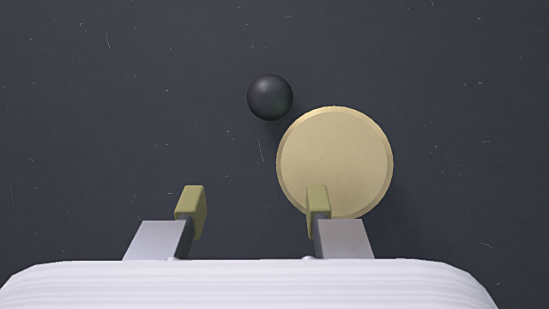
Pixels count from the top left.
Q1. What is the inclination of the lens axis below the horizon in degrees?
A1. 78

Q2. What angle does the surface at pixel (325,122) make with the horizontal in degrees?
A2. 0

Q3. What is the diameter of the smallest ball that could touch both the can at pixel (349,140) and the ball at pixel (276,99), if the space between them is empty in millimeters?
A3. 27

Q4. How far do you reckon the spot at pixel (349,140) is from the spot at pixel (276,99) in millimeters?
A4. 102

